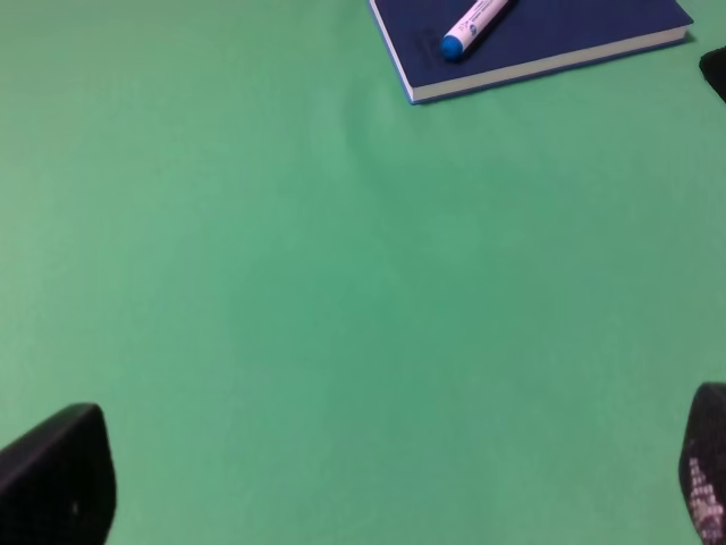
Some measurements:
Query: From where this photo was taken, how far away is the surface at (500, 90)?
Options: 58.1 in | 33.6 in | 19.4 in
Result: 19.4 in
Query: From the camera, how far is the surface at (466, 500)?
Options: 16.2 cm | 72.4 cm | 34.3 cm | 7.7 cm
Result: 34.3 cm
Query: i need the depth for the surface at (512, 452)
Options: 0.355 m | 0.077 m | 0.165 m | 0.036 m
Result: 0.355 m
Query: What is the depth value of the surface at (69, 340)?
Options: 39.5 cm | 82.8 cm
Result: 39.5 cm
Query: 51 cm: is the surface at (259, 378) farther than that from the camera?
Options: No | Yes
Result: No
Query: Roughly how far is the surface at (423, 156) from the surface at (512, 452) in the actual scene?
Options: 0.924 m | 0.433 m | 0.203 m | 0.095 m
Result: 0.203 m
